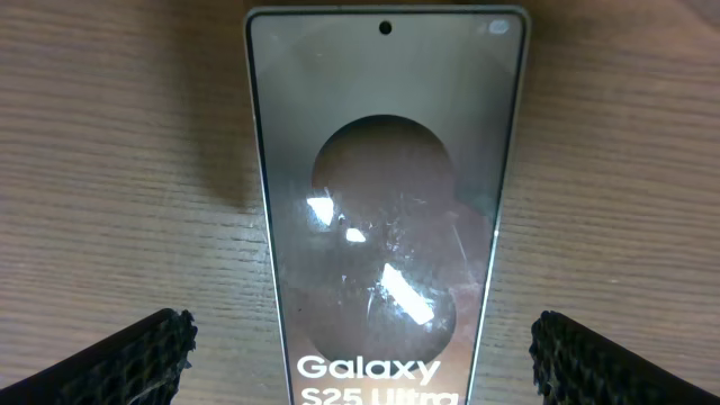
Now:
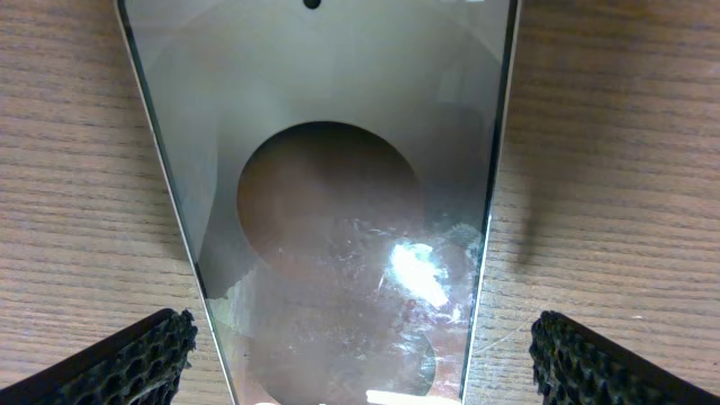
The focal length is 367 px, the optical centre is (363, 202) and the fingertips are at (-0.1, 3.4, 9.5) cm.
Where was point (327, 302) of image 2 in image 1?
[373, 261]
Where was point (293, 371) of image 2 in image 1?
[338, 326]
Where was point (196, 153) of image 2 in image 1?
[285, 137]
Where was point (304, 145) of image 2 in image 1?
[368, 132]
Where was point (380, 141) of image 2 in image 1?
[426, 131]
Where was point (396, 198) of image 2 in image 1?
[433, 176]
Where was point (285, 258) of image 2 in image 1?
[343, 223]
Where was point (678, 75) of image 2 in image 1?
[635, 89]
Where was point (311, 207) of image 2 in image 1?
[368, 181]
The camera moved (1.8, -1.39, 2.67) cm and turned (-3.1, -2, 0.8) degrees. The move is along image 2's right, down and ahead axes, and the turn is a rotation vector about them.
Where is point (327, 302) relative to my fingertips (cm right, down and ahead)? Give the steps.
Same point in image 1: (373, 261)
Lens distortion: small
Corrected for the turn = (373, 261) rotated by (3.1, 2, -0.8) degrees = (386, 241)
Parallax in y = 241 - 302 = -61 px
Pixels from centre = 241 - 202 = 39 px
Depth = (focal length * move down - pixels from centre * move ahead) / parallax = (367 * (-1.39) - 39 * 2.67) / (-61) = (-510.13 - 104.13) / (-61) = -614.26 / (-61) = 10.1 cm
Right of the camera = (x - centre x) * depth / focal length = (327 - 363) * 10.1 / 367 = -1.0 cm
Down from the camera = (y - centre y) * depth / focal length = (302 - 202) * 10.1 / 367 = 2.8 cm
From the fingertips = (right, down, depth) - fingertips = (-1.0, 2.8, 10.1) - (-0.1, 3.4, 9.5) = (-0.9, -0.6, 0.6) cm
Between the fingers? maybe
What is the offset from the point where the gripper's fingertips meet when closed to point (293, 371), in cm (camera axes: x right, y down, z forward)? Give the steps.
Same point in image 1: (338, 326)
Lens distortion: small
Corrected for the turn = (338, 326) rotated by (3.1, 2, -0.8) degrees = (353, 304)
Parallax in y = 304 - 371 = -67 px
Pixels from centre = 304 - 202 = 102 px
Depth = (focal length * move down - pixels from centre * move ahead) / parallax = (367 * (-1.39) - 102 * 2.67) / (-67) = (-510.13 - 272.34) / (-67) = -782.47 / (-67) = 11.7 cm
Right of the camera = (x - centre x) * depth / focal length = (293 - 363) * 11.7 / 367 = -2.2 cm
Down from the camera = (y - centre y) * depth / focal length = (371 - 202) * 11.7 / 367 = 5.4 cm
From the fingertips = (right, down, depth) - fingertips = (-2.2, 5.4, 11.7) - (-0.1, 3.4, 9.5) = (-2.1, 2.0, 2.2) cm
Between the fingers? no
